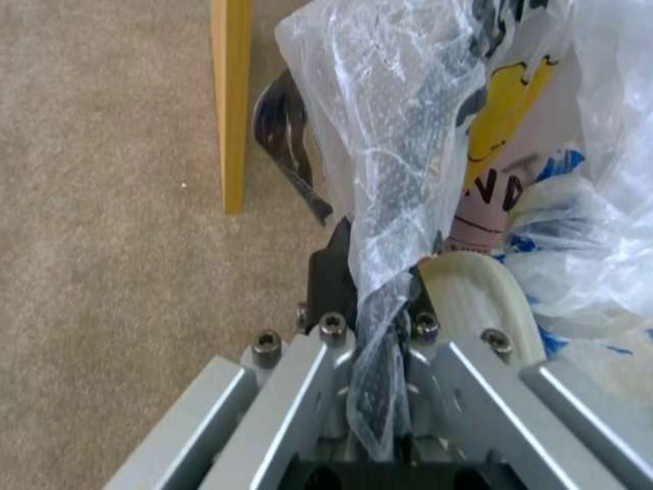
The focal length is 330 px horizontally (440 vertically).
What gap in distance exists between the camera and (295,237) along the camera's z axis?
484mm

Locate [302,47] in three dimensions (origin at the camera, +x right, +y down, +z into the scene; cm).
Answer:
(-0.8, -5.1, 11.3)

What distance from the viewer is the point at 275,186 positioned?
0.52 metres

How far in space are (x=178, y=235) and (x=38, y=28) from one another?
41.0 cm

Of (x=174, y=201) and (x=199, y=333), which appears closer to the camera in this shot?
(x=199, y=333)

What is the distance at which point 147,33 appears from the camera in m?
0.62

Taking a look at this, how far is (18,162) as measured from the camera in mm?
436

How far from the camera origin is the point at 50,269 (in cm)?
38.4

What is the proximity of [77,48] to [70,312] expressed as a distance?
1.274ft

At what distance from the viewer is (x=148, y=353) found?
0.37m

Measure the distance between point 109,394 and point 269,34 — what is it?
613 mm

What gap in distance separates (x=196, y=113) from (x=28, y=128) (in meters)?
0.23

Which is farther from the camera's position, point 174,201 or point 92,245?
point 174,201

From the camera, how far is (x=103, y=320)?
0.37m

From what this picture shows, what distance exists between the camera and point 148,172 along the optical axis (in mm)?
480

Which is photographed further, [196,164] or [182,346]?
[196,164]

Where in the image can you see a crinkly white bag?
(408, 136)

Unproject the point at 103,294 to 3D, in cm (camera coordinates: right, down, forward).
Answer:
(-26.1, 4.2, 38.6)
